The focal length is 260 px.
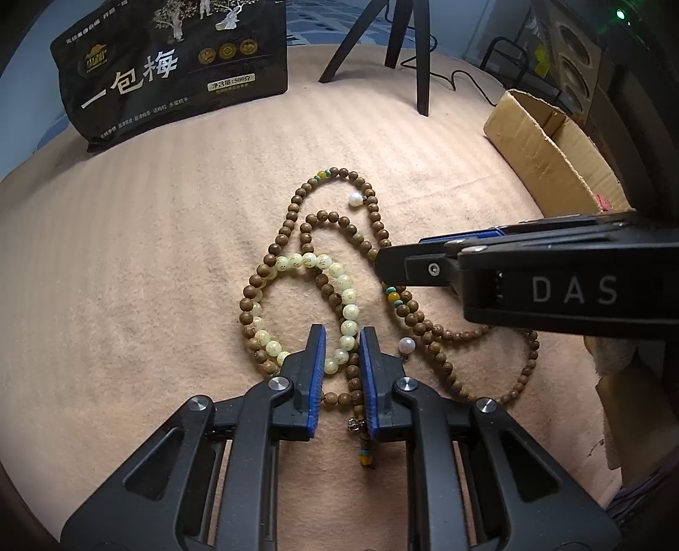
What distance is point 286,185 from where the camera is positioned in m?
0.163

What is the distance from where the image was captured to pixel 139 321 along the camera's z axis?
11.2 centimetres

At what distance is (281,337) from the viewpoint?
122 millimetres

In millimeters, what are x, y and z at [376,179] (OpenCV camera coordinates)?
(25, -61, 174)

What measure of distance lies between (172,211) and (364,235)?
4.96 inches

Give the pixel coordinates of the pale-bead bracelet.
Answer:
[339, 279]

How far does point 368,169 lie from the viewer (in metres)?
0.178

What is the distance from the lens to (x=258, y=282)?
0.408 ft

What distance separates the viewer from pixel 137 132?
0.177 meters

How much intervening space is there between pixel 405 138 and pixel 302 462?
9.50 inches

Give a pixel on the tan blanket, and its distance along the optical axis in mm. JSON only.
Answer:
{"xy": [127, 254], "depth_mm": 127}

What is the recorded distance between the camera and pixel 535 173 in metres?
0.181

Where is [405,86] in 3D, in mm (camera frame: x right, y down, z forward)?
(81, -223, 260)

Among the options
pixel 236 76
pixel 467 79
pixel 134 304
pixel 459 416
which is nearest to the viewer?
pixel 459 416

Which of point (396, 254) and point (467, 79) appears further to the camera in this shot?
point (467, 79)

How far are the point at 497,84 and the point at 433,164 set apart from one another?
42.0 centimetres

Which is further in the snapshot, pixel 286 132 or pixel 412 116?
pixel 412 116

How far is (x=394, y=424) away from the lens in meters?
0.066

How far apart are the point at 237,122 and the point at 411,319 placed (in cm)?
20.7
